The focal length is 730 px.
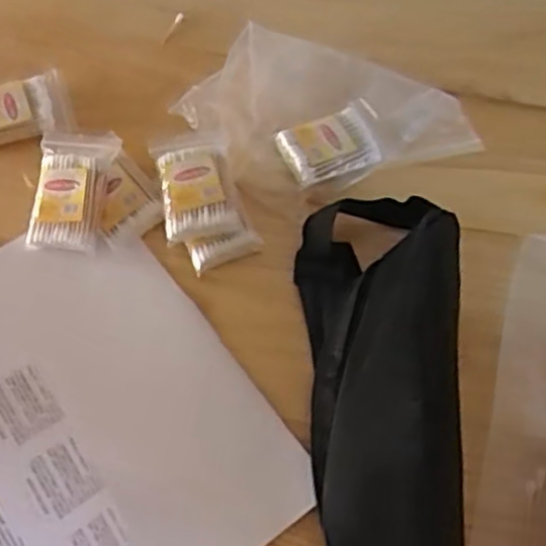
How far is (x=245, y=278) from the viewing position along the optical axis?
57.3 cm

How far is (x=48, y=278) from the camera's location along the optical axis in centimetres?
56.0

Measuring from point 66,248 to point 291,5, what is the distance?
1.081 ft

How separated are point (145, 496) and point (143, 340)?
11.4 cm

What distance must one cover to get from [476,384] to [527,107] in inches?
10.26

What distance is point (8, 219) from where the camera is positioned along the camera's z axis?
579mm

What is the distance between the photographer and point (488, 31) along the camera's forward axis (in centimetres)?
67.6

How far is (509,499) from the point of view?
0.517 meters

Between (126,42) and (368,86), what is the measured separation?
0.235m

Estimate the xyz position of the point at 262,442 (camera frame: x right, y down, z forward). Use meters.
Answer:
(-0.008, 0.119, 0.519)

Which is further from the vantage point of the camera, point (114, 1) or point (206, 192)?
point (114, 1)

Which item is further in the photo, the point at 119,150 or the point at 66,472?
the point at 119,150

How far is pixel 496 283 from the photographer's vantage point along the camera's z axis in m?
0.574

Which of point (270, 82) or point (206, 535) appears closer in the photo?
point (206, 535)

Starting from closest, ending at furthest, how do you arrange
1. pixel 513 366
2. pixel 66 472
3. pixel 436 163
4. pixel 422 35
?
pixel 66 472
pixel 513 366
pixel 436 163
pixel 422 35

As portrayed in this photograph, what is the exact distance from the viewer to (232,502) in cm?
49.5

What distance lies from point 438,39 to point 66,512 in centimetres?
53.7

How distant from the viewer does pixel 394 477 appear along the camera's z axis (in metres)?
0.480

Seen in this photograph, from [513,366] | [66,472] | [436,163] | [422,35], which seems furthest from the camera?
[422,35]

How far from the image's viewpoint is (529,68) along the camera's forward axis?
676mm

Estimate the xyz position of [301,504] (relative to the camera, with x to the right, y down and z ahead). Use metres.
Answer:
(0.018, 0.155, 0.498)

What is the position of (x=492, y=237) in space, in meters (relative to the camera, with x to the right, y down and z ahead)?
(0.174, -0.029, 0.594)

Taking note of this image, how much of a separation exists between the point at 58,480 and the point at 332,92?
0.399 metres
